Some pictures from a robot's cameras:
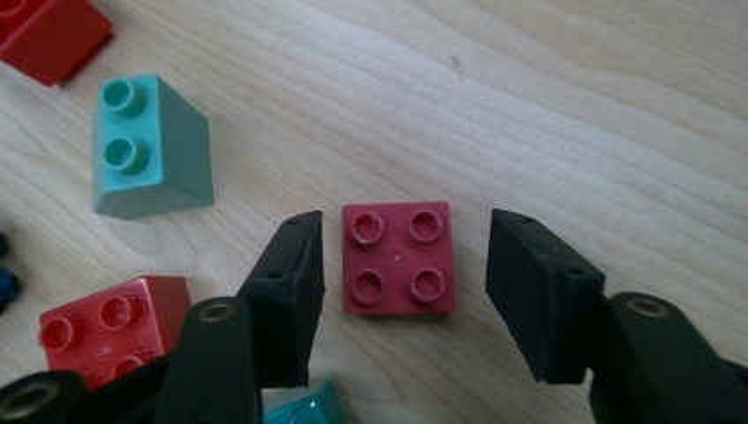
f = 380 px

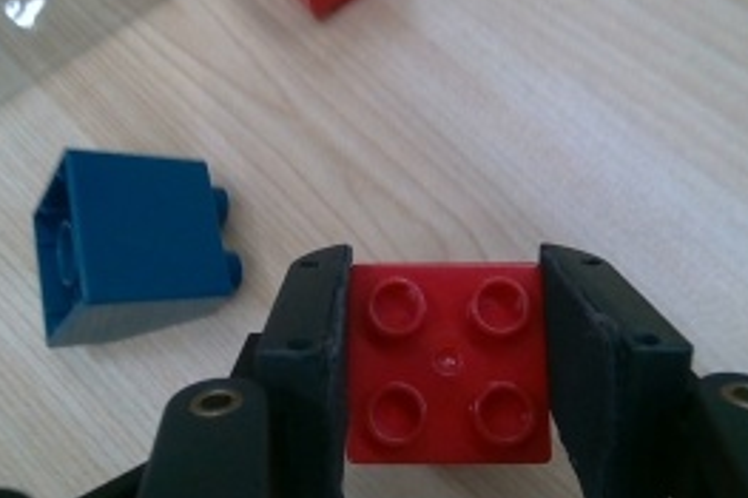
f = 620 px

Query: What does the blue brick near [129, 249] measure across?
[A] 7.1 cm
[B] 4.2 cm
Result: [B] 4.2 cm
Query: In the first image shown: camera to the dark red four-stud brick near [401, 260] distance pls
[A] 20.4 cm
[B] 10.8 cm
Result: [B] 10.8 cm
